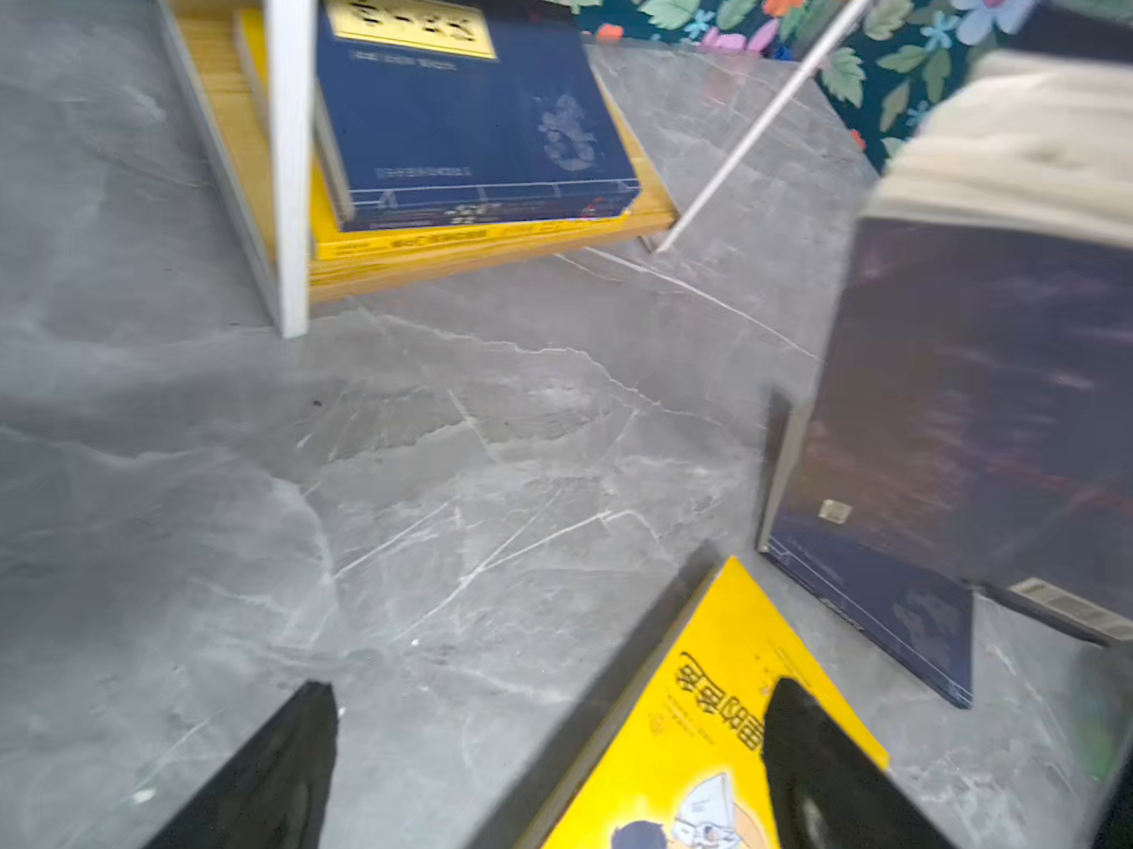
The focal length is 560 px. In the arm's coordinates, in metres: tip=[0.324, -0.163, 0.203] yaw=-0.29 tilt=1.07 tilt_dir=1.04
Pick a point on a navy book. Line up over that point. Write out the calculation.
Navy book: pixel (463, 114)
Spot straight below the gripper: (379, 748)
Offset right in the picture: about -0.012 m, after correcting for the viewing angle (in raw pixels, the point is right of the landing spot)
Offset up in the picture: about 0.274 m
Picture right, in the arm's axes = (cos(yaw), sin(yaw)) = (cos(-0.29), sin(-0.29)) = (0.958, -0.286)
Picture up, in the arm's axes = (-sin(yaw), cos(yaw)) = (0.286, 0.958)
Move = offset right * picture right + offset up * picture up = -0.012 * (0.958, -0.286) + 0.274 * (0.286, 0.958) = (0.067, 0.266) m
Goal = tip + move = (0.324, -0.163) + (0.067, 0.266) = (0.391, 0.103) m
Length of the move = sqrt(0.067^2 + 0.266^2) = 0.274 m
Already lined up (within 0.02 m)? 0.274 >= 0.02, so no
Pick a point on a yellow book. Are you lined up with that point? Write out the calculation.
Yellow book: pixel (657, 812)
Spot straight below the gripper: (379, 748)
Offset right in the picture: about 0.129 m
Offset up in the picture: about -0.025 m
Picture right, in the arm's axes = (cos(yaw), sin(yaw)) = (cos(-0.29), sin(-0.29)) = (0.958, -0.286)
Picture up, in the arm's axes = (-sin(yaw), cos(yaw)) = (0.286, 0.958)
Move = offset right * picture right + offset up * picture up = 0.129 * (0.958, -0.286) + (-0.025) * (0.286, 0.958) = (0.116, -0.061) m
Goal = tip + move = (0.324, -0.163) + (0.116, -0.061) = (0.440, -0.224) m
Length of the move = sqrt(0.116^2 + (-0.061)^2) = 0.131 m
Lined up (within 0.02 m)? 0.131 >= 0.02, so no
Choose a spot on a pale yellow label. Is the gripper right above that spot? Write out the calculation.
Pale yellow label: pixel (368, 14)
Spot straight below the gripper: (379, 748)
Offset right in the picture: about -0.068 m
Offset up in the picture: about 0.301 m
Picture right, in the arm's axes = (cos(yaw), sin(yaw)) = (cos(-0.29), sin(-0.29)) = (0.958, -0.286)
Picture up, in the arm's axes = (-sin(yaw), cos(yaw)) = (0.286, 0.958)
Move = offset right * picture right + offset up * picture up = -0.068 * (0.958, -0.286) + 0.301 * (0.286, 0.958) = (0.021, 0.308) m
Goal = tip + move = (0.324, -0.163) + (0.021, 0.308) = (0.345, 0.145) m
Length of the move = sqrt(0.021^2 + 0.308^2) = 0.309 m
Lined up (within 0.02 m)? 0.309 >= 0.02, so no
